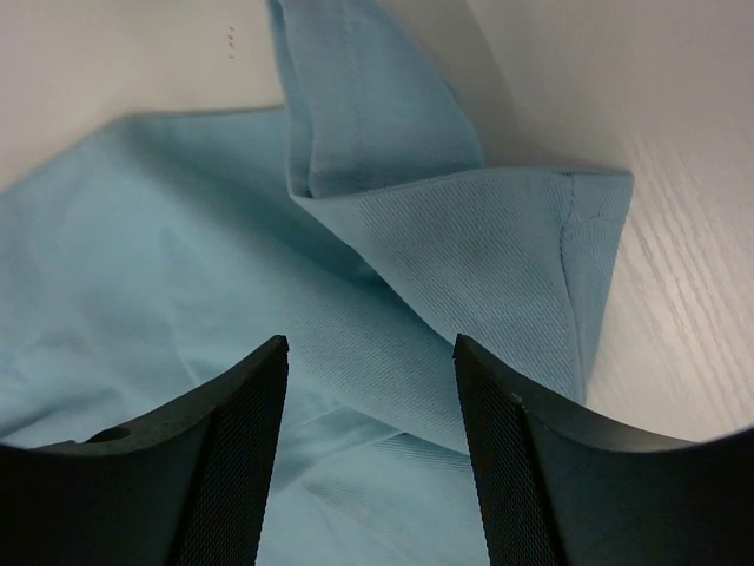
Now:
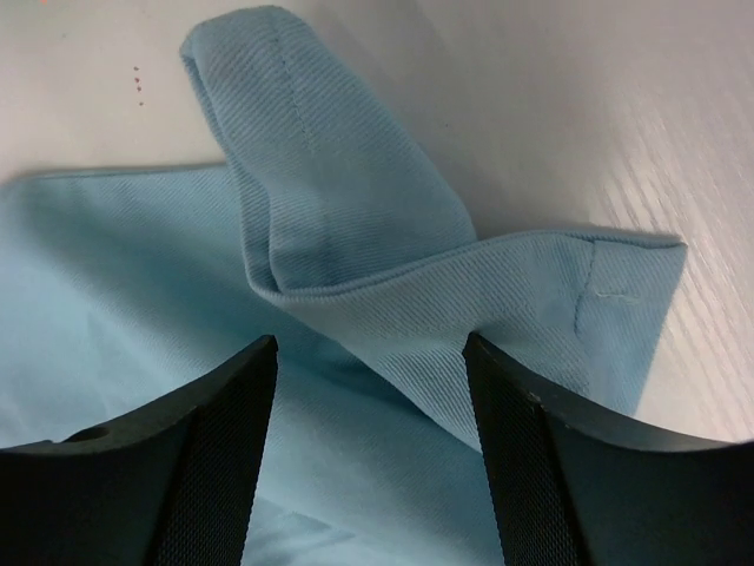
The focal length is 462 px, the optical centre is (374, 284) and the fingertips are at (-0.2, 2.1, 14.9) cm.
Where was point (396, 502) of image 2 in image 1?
[407, 385]
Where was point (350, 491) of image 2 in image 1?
[368, 375]
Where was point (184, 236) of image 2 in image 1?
[254, 167]
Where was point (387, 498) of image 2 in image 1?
[398, 381]
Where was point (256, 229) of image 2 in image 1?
[301, 151]
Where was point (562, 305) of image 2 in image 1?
[549, 236]
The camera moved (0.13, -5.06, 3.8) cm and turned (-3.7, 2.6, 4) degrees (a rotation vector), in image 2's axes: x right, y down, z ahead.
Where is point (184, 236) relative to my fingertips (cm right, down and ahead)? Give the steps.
In image 1: (254, 167)
Lens distortion: small
Corrected for the turn = (254, 167) rotated by (3.7, -2.6, -4) degrees = (220, 143)
Disparity in y = 143 - 236 = -93 px
Pixels from centre = 143 - 284 = -141 px
Depth = (focal length · move down - pixels from centre · move ahead) / disparity = (462 · (-5.06) - (-141) · 3.8) / (-93) = (-2337.72 - (-535.8)) / (-93) = -1801.92 / (-93) = 19.4 cm
Right of the camera = (x - centre x) · depth / focal length = (184 - 374) · 19.4 / 462 = -8.0 cm
Down from the camera = (y - centre y) · depth / focal length = (236 - 284) · 19.4 / 462 = -2.0 cm
Offset = (right, down, depth) - fingertips = (-8.0, -2.0, 19.4) - (-0.2, 2.1, 14.9) = (-7.8, -4.1, 4.5) cm
Would the fingertips close on that exact spot? no
